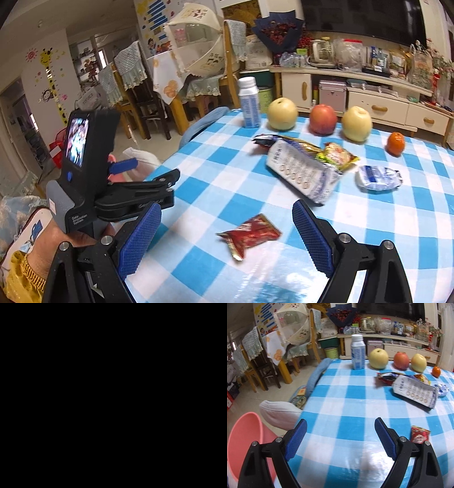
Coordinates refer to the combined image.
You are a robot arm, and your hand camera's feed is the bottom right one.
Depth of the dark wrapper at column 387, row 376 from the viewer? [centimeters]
24.9 cm from the camera.

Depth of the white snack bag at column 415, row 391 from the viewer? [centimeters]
19.5 cm from the camera.

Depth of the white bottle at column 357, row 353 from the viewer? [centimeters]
31.8 cm from the camera.

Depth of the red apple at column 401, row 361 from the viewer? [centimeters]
30.5 cm from the camera.

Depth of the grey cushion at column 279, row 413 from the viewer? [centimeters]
25.5 cm from the camera.

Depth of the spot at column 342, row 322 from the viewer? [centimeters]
103.5 cm from the camera.

